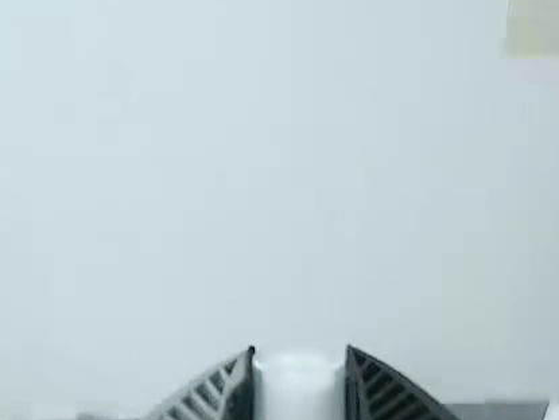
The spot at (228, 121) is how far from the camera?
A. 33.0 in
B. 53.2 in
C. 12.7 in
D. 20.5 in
D
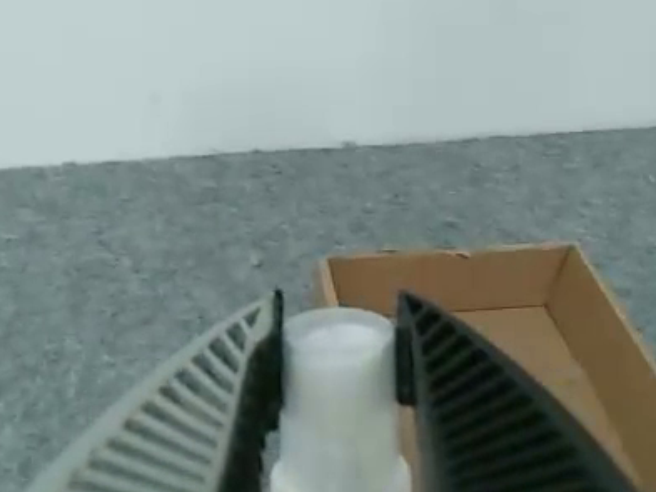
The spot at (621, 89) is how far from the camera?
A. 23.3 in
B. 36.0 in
A
